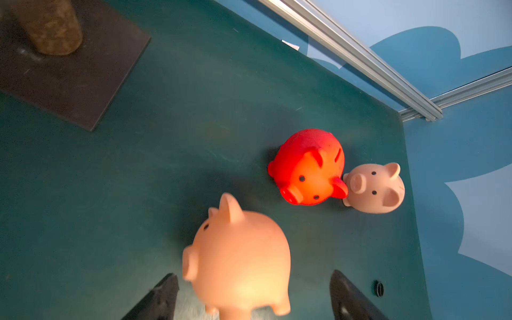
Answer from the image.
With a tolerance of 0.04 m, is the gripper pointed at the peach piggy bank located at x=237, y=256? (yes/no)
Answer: no
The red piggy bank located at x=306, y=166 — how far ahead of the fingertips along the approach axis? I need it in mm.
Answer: about 155 mm
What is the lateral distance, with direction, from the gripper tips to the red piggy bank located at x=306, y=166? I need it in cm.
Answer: right 7.2 cm
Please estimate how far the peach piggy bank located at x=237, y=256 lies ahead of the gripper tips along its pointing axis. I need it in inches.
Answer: about 2.1 in
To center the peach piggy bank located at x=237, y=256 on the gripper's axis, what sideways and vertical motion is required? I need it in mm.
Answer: left 15 mm, down 58 mm
